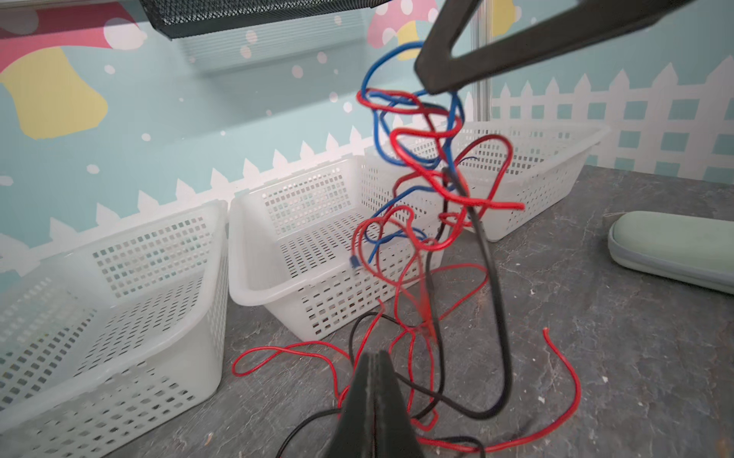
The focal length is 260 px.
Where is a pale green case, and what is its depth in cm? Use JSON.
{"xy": [671, 254], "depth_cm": 24.9}
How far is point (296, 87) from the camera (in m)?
0.519
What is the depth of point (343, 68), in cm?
54.9
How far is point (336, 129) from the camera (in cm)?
57.8
